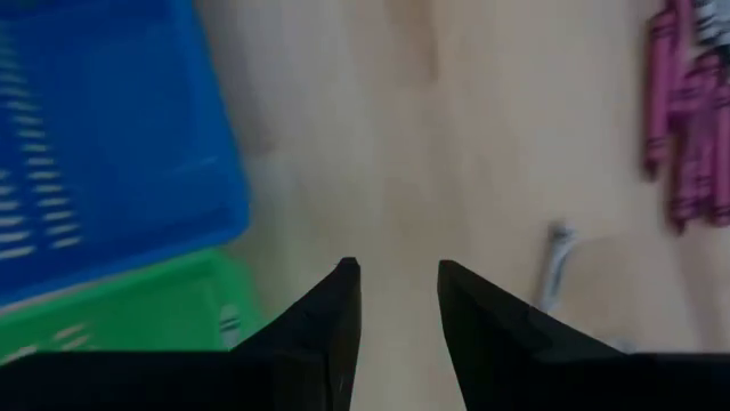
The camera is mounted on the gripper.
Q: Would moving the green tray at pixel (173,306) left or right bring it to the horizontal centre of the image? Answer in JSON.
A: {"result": "right"}
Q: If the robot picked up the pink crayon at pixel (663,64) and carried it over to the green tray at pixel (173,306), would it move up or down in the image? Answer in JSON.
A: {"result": "down"}
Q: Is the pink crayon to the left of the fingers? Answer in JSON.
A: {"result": false}
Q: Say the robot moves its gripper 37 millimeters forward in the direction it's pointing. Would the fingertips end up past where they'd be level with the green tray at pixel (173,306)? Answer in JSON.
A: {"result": false}
